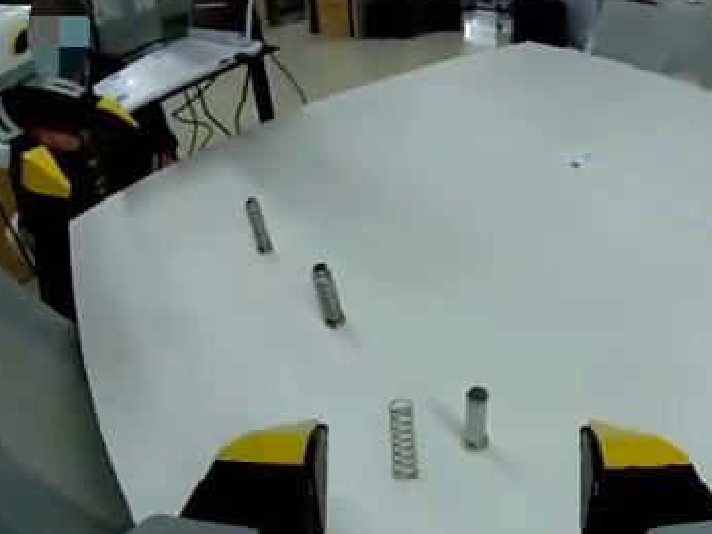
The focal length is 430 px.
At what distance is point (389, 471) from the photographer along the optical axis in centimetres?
24.7

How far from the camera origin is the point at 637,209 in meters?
0.397

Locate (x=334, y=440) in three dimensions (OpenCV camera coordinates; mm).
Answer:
(-18, 114, 270)

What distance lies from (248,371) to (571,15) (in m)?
4.780

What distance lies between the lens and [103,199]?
1.074 metres

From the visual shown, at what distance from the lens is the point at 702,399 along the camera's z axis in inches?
8.77

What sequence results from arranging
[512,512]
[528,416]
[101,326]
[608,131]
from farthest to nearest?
[608,131] > [101,326] > [528,416] > [512,512]

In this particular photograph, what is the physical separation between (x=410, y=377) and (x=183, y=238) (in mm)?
325

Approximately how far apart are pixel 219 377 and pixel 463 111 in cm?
54.9

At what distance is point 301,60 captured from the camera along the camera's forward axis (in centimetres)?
428.6

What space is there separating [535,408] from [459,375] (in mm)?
58

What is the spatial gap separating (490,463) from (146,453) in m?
0.244

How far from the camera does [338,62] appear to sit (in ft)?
13.173

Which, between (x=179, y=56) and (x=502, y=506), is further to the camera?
(x=179, y=56)

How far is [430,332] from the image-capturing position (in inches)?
12.83

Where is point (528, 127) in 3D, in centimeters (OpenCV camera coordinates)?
(25.1, -20.7, 58.0)

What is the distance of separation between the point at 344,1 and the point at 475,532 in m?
5.465

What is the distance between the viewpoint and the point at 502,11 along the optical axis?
4.420 metres

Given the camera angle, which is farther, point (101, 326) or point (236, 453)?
point (101, 326)

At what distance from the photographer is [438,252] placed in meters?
0.395

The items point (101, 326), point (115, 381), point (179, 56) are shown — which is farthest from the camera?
point (179, 56)

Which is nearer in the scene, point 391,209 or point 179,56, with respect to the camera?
point 391,209

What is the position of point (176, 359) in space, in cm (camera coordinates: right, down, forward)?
(-15.6, 7.9, 34.5)
